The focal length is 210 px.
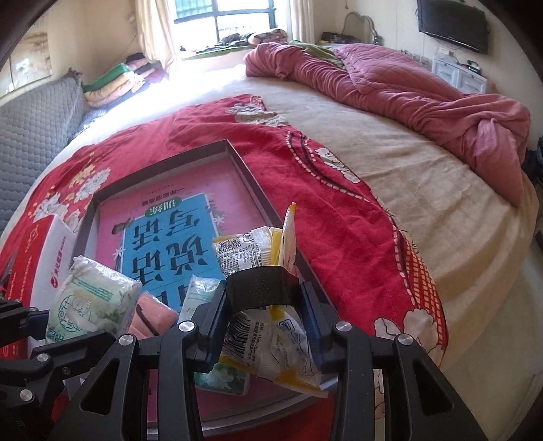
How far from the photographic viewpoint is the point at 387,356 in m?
0.060

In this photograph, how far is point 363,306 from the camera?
13.8cm

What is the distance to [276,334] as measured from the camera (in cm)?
8.7

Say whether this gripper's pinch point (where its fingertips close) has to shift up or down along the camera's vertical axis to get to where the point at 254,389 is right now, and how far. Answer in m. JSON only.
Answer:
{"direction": "down", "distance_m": 0.069}

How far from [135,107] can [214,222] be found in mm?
1094

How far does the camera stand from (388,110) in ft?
1.247

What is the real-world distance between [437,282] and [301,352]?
15.0cm

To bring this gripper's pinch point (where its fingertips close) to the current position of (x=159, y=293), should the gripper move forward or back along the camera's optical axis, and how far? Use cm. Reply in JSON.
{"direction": "forward", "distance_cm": 3.3}

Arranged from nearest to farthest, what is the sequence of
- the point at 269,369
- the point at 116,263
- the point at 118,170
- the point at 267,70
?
the point at 269,369 → the point at 116,263 → the point at 118,170 → the point at 267,70

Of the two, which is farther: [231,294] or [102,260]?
[102,260]

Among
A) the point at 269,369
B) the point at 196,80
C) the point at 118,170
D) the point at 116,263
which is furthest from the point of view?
the point at 196,80

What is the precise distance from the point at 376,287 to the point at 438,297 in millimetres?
66

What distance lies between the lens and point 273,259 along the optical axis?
0.108 meters

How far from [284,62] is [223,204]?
0.789 m

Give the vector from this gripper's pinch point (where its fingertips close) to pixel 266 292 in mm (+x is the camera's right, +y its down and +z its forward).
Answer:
(-2, -9, -36)

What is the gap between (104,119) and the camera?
0.846 metres

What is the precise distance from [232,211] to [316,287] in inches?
4.98

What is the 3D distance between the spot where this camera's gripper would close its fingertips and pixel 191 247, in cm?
9.9

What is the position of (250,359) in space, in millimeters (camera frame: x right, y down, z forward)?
(-9, 63, 90)

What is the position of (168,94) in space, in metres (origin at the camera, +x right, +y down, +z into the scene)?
(-0.524, -0.724, 0.837)

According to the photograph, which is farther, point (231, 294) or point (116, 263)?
point (116, 263)

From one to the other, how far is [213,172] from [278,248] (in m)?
0.196

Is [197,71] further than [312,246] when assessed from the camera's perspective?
Yes

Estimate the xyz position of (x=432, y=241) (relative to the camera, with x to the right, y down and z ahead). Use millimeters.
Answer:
(178, 10, 176)

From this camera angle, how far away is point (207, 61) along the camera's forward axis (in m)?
1.935

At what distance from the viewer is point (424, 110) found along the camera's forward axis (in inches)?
12.05

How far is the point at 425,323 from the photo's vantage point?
0.120 m
